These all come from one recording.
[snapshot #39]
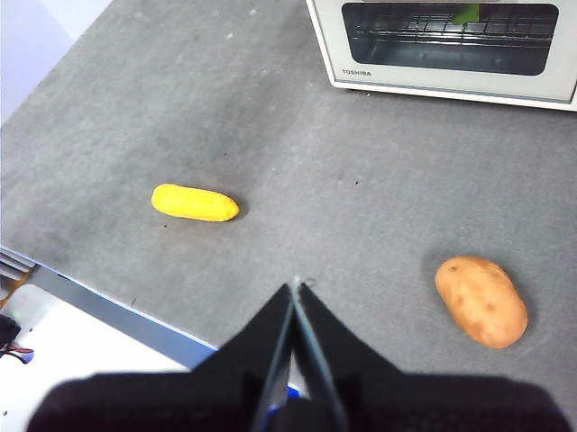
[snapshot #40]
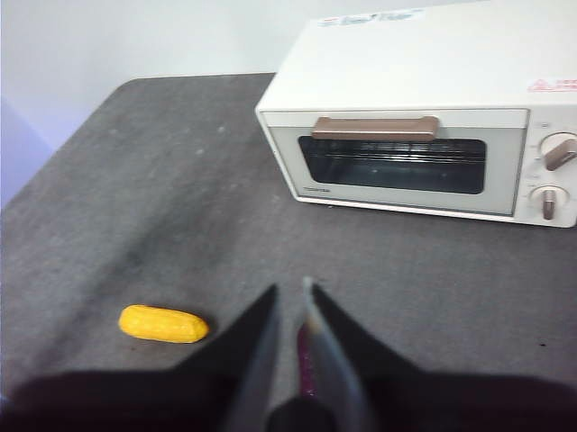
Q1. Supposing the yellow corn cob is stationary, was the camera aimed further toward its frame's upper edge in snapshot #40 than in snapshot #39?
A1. Yes

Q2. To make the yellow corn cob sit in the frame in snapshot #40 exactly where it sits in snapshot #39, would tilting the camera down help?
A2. Yes

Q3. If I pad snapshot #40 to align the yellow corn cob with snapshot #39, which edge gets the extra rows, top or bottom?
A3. Bottom

